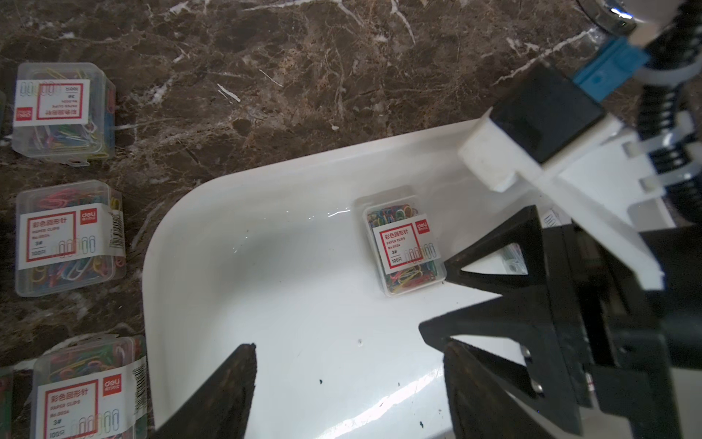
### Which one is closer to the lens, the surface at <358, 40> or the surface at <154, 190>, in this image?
The surface at <154, 190>.

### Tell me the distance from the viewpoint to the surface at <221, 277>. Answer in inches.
~7.7 inches.

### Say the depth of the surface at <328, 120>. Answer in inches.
~9.5 inches.

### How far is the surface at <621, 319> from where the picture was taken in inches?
~3.6 inches.

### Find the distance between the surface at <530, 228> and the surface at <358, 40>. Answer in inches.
~9.4 inches.

